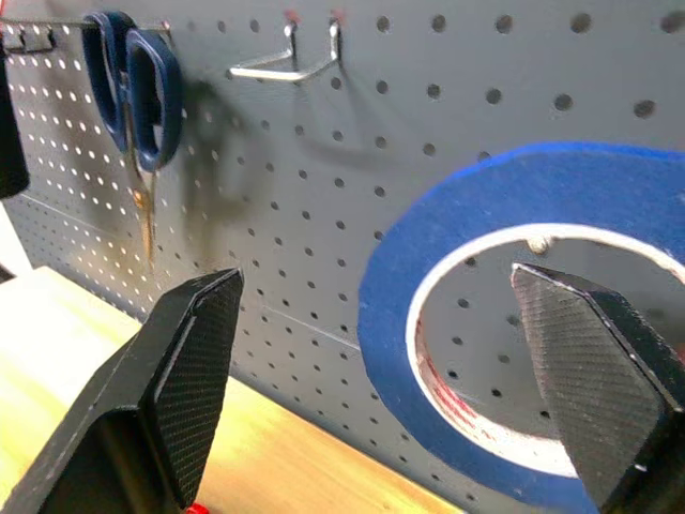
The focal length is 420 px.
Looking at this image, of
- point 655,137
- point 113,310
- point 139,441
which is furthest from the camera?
point 113,310

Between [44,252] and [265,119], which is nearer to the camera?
[265,119]

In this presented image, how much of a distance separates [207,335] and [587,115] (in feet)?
0.470

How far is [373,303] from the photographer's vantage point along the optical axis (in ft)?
0.506

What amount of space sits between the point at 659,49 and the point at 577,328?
4.11 inches

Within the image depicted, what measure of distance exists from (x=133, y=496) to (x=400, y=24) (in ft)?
0.579

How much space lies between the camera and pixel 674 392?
59 millimetres

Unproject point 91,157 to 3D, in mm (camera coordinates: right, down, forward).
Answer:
(-214, -88, 356)

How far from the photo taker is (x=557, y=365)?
86mm

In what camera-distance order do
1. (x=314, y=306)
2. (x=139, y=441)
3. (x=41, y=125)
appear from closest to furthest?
(x=139, y=441), (x=314, y=306), (x=41, y=125)

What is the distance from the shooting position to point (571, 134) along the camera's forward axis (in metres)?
0.148

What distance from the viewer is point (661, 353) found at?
65mm

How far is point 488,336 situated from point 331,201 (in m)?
0.106

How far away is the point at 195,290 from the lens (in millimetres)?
80

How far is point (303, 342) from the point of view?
1.008 ft

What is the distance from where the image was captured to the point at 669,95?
12.7 centimetres

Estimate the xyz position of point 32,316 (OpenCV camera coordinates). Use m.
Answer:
(-0.369, 0.068, 0.496)

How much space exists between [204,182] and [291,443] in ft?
0.710

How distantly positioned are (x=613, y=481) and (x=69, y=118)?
424 millimetres

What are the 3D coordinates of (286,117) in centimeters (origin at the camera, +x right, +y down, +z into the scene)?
(-2.8, -7.5, 22.1)

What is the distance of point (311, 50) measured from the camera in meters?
0.195

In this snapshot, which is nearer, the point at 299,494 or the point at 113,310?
the point at 299,494

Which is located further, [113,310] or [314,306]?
[113,310]
